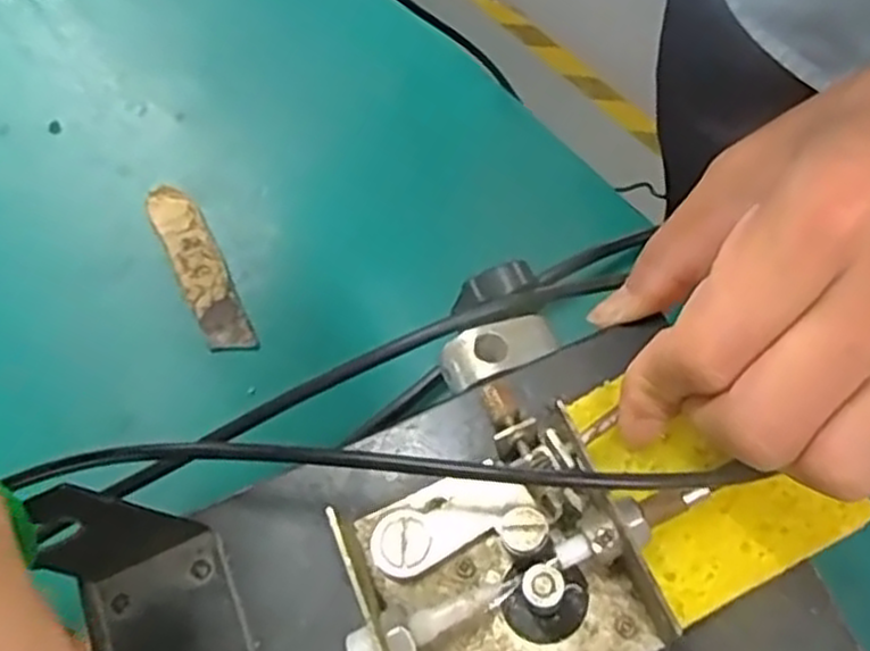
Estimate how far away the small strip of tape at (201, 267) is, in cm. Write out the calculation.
Opposite edges: (163, 184), (234, 349)
Actual size: about 7.3 cm
Size in the image = sqrt((234 - 163)^2 + (349 - 184)^2) = 180 px
Focal length: about 830 px
Depth = focal length * actual size / size in the image = 830 * 7.3 / 180 = 33.7 cm
